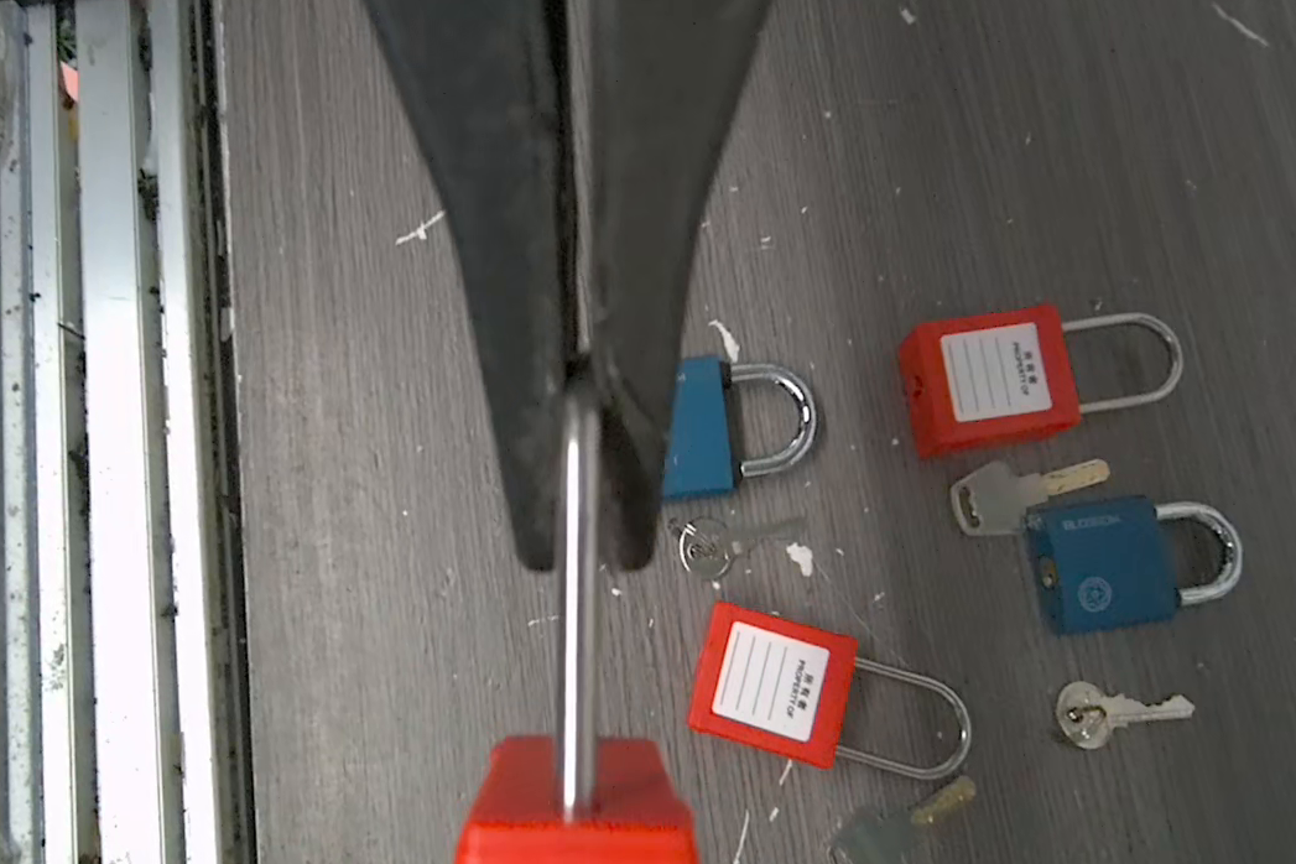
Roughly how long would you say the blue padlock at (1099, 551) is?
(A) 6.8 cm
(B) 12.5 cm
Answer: A
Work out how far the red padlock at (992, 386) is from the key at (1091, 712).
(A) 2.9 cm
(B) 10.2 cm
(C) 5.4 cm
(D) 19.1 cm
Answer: B
